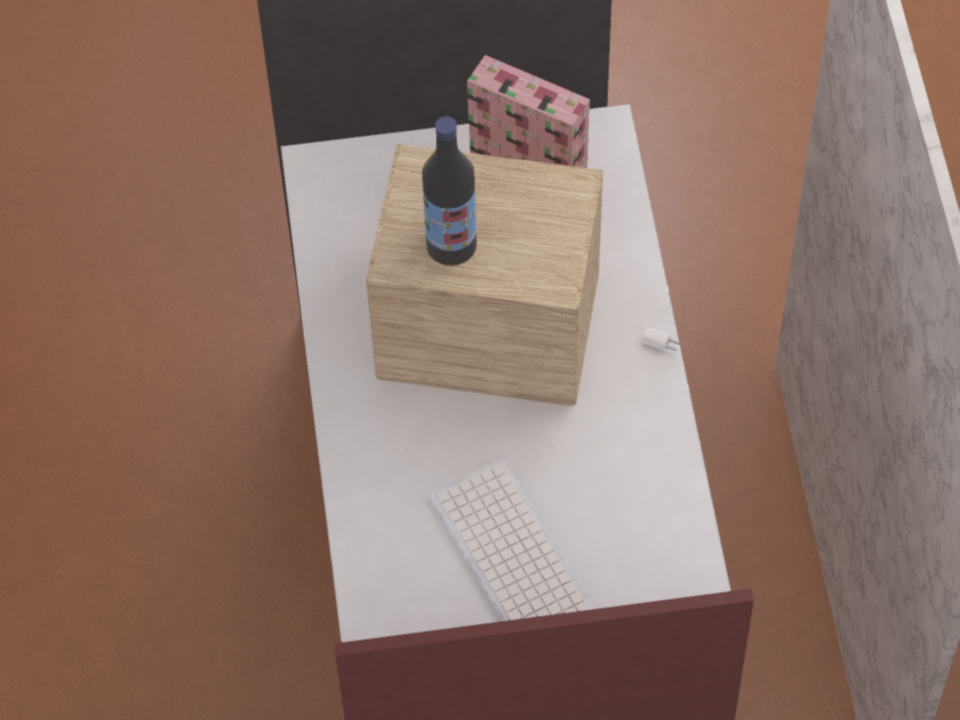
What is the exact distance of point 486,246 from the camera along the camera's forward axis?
3.998 meters

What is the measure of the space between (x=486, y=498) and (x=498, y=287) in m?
0.341

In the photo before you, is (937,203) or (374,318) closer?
(937,203)

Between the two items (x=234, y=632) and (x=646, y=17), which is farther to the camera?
(x=646, y=17)

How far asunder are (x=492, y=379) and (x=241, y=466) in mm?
1180

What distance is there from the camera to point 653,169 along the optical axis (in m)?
5.564

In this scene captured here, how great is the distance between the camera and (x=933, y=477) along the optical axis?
4.021 metres

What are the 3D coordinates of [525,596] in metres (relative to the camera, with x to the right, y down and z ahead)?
(0.068, 0.353, 3.997)

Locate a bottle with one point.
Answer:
(449, 199)

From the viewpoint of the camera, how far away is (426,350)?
4.112 meters

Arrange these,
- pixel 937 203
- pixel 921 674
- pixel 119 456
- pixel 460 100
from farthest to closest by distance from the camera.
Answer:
pixel 119 456 → pixel 460 100 → pixel 921 674 → pixel 937 203

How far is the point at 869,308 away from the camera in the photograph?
433.4 cm

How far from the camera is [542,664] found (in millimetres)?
3946

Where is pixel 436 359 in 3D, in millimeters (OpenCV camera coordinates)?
(-67, -1, 4130)

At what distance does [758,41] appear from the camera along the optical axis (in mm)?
5734

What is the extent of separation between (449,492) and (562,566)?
0.214m

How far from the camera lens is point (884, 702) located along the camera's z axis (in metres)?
4.627

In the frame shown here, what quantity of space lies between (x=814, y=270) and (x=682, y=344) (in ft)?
2.024
